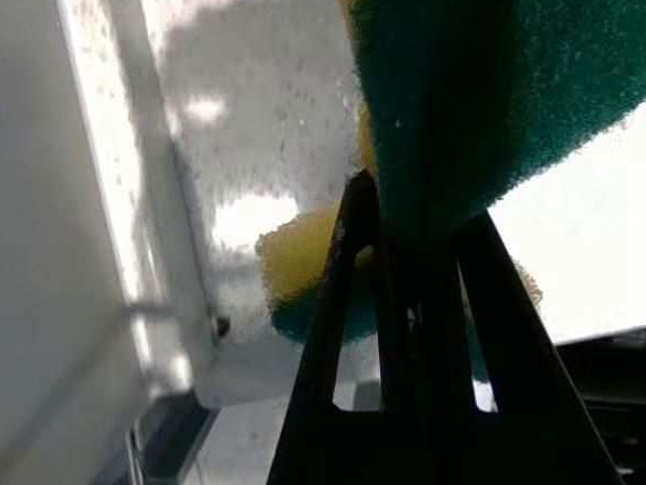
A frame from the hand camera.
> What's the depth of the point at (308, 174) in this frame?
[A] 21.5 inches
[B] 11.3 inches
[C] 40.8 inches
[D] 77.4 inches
[B]
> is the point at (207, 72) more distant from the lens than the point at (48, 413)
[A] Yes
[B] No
[A]
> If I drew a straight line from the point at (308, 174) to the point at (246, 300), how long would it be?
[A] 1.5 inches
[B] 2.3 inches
[B]
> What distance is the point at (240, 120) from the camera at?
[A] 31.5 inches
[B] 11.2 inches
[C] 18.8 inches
[B]
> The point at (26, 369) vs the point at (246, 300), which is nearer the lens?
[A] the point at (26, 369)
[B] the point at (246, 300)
[A]
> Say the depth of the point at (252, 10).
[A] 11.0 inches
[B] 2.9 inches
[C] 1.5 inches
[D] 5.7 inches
[A]
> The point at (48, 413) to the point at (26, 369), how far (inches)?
0.6 inches
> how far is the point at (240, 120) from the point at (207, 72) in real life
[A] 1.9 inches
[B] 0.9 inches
[B]
